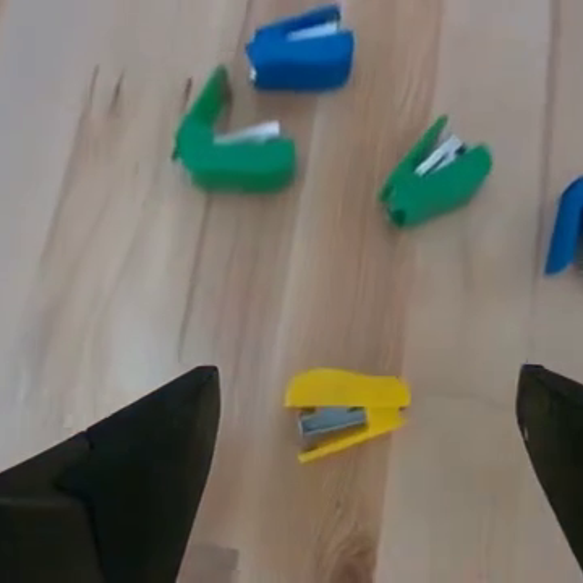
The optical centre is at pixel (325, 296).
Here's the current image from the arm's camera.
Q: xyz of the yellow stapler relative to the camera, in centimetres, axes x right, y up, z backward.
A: (0.7, -3.3, -16.2)
